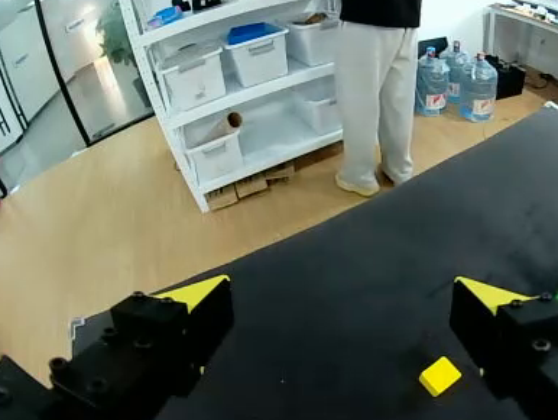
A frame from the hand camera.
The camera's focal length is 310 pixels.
Given the spot at pixel (279, 152) and the spot at pixel (129, 6), the farther one from the lens is the spot at pixel (279, 152).
Measured from the camera, the spot at pixel (273, 252) is 43.5 cm away.
Looking at the spot at pixel (343, 119) and the spot at pixel (256, 223), the camera sits closer to the spot at pixel (343, 119).
Depth-wise, of the spot at pixel (153, 232) and the spot at pixel (346, 42), the nearer is the spot at pixel (346, 42).
